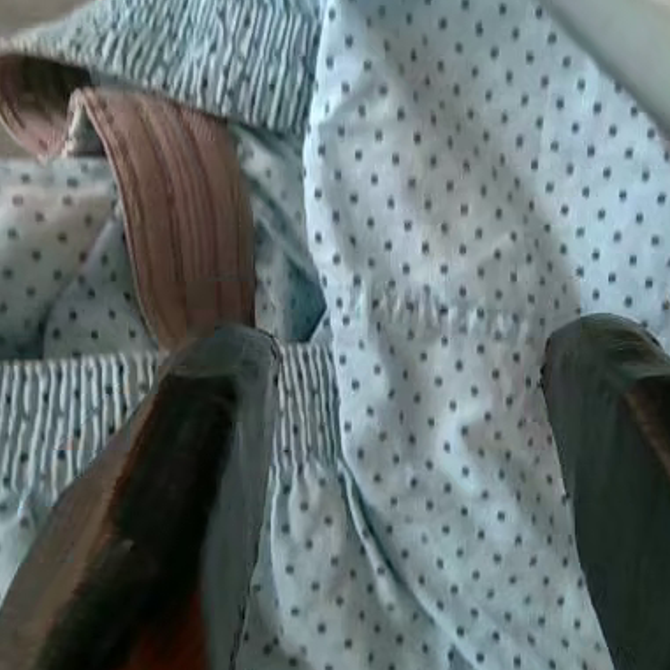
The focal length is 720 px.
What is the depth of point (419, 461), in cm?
15.9
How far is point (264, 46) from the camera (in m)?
0.167
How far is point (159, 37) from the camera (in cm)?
16.9
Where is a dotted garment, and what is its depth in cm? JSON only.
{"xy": [496, 240], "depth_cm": 16.3}
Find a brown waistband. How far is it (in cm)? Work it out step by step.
Position in the image: (183, 231)
Edge pixels: (124, 221), (244, 182)
Size in pixels = √((244 − 124)² + (221 − 182)²) = 126 px
Real size ≈ 3.0 cm
Depth = focal length × real size / size in pixels = 720 × 3.0 / 126 = 17.1 cm
